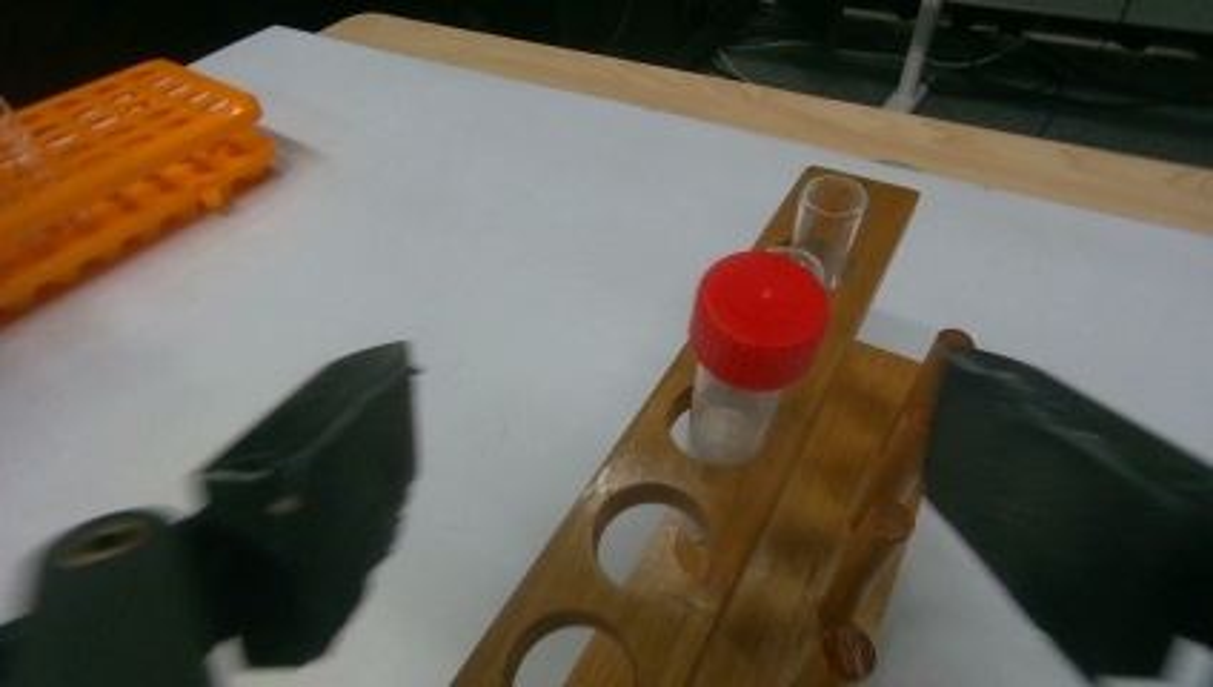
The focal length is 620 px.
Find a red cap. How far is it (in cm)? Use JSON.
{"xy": [759, 322], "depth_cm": 9.3}
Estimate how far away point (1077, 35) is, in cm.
164.6
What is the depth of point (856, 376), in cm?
22.7
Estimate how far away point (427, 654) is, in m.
0.19
